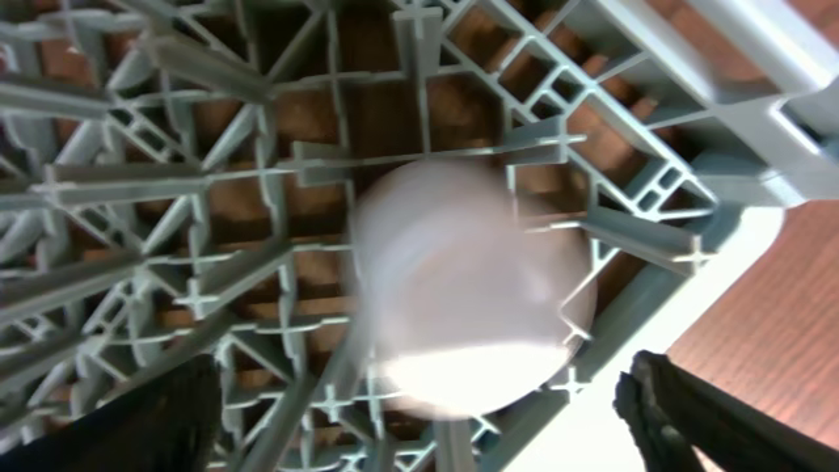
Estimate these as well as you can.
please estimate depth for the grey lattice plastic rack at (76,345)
211 mm
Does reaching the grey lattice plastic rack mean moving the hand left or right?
left
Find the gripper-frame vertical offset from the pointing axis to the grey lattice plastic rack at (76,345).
67 mm down
